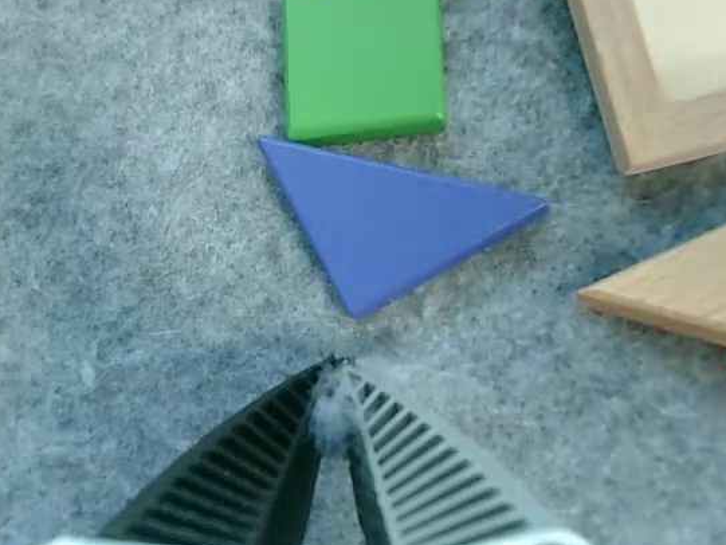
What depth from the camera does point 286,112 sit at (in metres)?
0.134

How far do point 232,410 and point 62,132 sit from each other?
0.271 ft

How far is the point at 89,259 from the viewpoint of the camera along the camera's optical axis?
14.8 cm

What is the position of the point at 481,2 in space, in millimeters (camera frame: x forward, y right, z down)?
(137, 26, -60)

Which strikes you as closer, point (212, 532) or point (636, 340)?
point (212, 532)

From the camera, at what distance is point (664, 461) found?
12.1cm

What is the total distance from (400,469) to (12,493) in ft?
0.351

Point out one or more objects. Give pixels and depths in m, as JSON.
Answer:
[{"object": "blue triangle", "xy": [395, 224], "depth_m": 0.127}]

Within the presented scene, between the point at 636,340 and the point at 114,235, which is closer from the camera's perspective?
the point at 636,340

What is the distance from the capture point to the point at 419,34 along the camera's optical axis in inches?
5.10

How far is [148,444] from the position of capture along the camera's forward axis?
14.0 cm

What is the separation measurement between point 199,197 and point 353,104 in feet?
0.143

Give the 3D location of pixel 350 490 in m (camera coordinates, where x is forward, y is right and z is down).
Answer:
(0.131, -0.003, 0.047)

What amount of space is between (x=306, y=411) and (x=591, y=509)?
0.200ft

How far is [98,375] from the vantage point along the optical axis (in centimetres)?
14.4

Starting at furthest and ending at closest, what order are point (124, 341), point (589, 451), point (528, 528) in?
point (124, 341)
point (589, 451)
point (528, 528)

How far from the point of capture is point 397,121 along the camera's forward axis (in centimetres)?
12.9

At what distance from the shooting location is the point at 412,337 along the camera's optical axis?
0.132 m
